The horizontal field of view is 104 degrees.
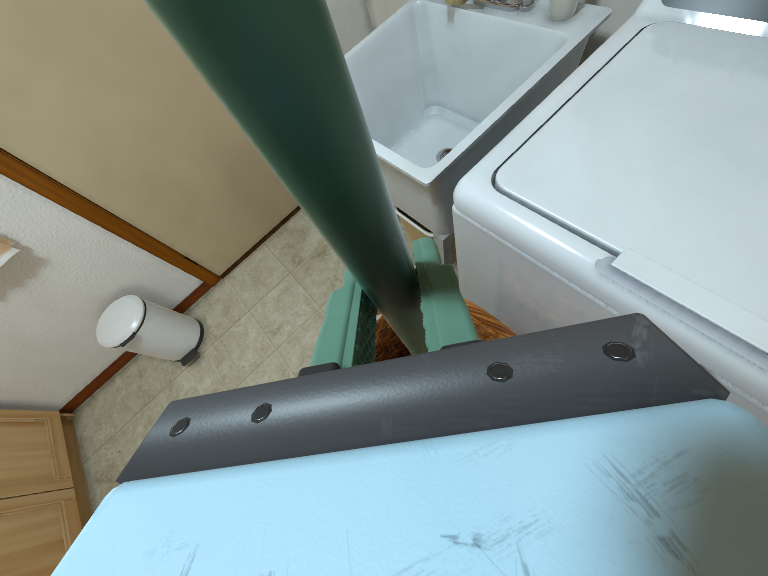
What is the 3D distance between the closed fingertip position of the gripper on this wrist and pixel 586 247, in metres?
0.357

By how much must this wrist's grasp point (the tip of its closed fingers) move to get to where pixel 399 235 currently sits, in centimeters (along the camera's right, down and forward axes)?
(-0.1, -0.3, -6.2)

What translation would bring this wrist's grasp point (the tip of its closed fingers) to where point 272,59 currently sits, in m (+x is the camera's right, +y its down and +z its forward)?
(-0.020, -0.018, -0.112)

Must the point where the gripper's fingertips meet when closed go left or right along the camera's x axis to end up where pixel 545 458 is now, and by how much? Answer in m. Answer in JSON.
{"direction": "right", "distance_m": 0.018}

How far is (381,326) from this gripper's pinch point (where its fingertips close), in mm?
495

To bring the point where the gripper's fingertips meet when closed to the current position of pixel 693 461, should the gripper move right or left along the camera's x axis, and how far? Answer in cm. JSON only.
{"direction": "right", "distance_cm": 3.4}

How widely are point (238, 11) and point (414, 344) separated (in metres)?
0.157

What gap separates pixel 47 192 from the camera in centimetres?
108.1

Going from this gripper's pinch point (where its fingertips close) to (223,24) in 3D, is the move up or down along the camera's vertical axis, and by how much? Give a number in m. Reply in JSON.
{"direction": "up", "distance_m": 0.019}

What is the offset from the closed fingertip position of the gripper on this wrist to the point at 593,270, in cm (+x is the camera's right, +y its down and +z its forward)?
(26.4, -1.0, 23.6)

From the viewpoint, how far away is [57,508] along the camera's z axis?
1291mm

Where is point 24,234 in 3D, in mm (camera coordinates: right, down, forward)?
(-1337, -199, 1121)

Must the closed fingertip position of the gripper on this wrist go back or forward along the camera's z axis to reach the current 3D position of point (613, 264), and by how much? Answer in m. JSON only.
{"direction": "forward", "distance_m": 0.219}

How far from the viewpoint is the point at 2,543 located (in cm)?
109.4

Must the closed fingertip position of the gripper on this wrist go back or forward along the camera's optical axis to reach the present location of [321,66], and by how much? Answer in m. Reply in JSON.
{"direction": "back", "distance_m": 0.108}

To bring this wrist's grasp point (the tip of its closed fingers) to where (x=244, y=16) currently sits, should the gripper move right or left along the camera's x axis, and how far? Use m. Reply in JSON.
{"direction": "left", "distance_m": 0.022}

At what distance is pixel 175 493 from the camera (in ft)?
0.179

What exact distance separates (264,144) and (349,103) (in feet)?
0.053

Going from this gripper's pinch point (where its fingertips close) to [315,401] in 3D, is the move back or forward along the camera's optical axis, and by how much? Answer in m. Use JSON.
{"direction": "back", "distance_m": 0.088}
